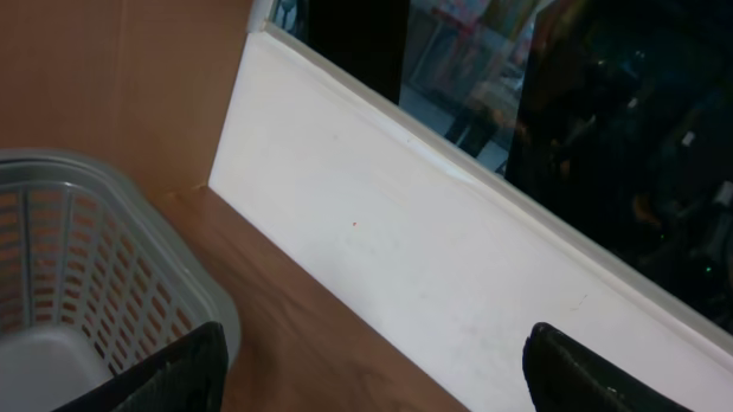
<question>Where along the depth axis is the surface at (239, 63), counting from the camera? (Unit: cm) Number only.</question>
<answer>71.9</answer>
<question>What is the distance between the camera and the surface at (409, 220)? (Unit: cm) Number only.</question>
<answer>65.9</answer>
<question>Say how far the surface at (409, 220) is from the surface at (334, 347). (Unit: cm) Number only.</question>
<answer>26.7</answer>
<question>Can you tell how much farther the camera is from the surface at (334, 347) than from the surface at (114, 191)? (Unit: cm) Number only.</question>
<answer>31.7</answer>
